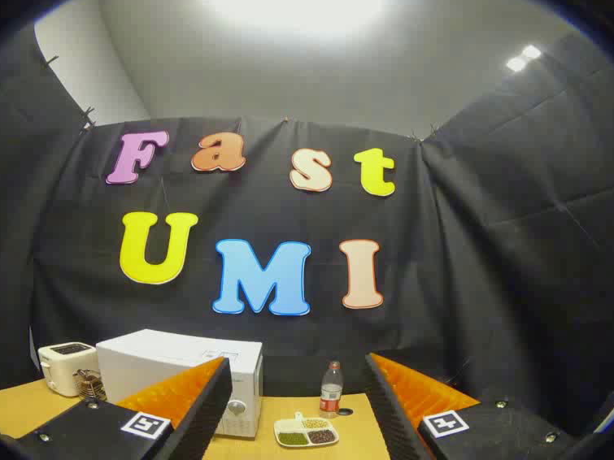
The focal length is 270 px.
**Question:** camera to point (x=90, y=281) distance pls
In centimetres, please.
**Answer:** About 75.4 centimetres.

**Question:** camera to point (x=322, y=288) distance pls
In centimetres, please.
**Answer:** About 91.1 centimetres.

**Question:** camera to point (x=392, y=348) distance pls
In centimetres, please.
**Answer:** About 85.3 centimetres.

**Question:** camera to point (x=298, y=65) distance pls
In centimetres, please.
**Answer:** About 179.7 centimetres.

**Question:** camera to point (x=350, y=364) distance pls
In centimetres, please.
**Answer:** About 82.4 centimetres.

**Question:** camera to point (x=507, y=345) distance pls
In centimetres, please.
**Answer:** About 56.5 centimetres.

